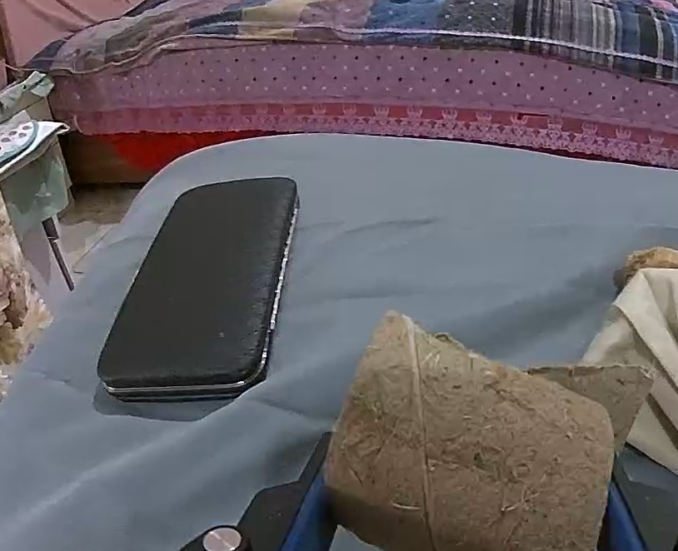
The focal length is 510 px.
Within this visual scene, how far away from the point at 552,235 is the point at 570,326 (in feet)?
0.21

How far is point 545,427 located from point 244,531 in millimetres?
58

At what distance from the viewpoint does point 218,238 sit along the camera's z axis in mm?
271

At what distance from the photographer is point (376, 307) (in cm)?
23.1

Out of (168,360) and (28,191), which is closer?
(168,360)

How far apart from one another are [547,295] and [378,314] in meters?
0.08

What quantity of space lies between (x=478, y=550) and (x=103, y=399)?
0.19m

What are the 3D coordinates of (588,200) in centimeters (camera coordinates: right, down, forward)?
(15.0, -4.9, 28.6)

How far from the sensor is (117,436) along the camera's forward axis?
0.634 feet

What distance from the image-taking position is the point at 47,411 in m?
0.21

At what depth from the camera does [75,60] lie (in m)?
1.31

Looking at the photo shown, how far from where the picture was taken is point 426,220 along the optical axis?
282mm

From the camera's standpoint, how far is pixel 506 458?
0.280ft

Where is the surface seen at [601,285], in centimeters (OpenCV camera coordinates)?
(12.4, 0.3, 22.3)

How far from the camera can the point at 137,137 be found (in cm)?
139.8

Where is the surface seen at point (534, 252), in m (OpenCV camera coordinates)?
(0.098, -0.012, 0.246)

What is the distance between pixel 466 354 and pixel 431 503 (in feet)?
0.10

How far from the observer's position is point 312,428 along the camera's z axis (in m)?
0.18

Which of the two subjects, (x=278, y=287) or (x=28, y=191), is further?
(x=28, y=191)

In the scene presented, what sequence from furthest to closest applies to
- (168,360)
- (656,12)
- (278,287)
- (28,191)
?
(656,12), (28,191), (278,287), (168,360)

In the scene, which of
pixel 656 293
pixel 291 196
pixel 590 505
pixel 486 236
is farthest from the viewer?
pixel 291 196

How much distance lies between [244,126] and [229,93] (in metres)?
0.10

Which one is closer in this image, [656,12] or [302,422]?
[302,422]
